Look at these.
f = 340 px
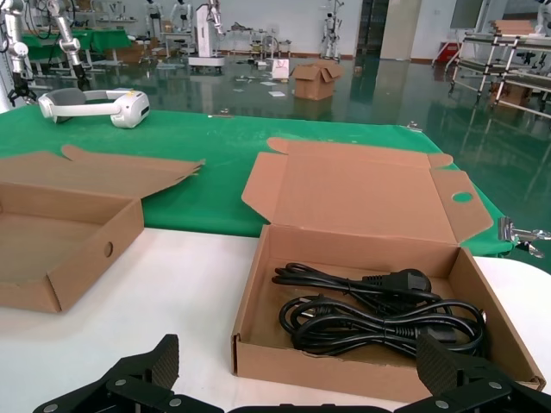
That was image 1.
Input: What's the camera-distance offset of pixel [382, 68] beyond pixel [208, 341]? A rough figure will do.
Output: 544 cm.
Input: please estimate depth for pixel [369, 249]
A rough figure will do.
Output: 42 cm.
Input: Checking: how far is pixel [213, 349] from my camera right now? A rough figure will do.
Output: 32 cm.
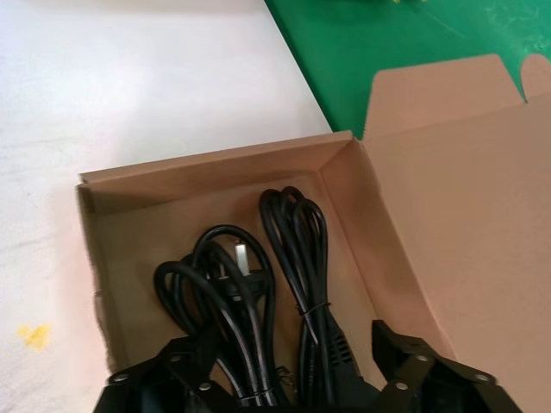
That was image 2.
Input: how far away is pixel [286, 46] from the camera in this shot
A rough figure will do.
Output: 32 cm.
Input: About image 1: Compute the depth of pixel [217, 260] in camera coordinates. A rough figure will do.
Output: 44 cm.
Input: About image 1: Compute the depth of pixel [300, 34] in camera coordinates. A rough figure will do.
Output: 606 cm.
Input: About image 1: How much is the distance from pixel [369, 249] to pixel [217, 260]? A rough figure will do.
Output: 19 cm.
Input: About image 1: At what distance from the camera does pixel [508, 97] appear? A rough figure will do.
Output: 396 cm.
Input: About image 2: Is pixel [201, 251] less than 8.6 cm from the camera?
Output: No.
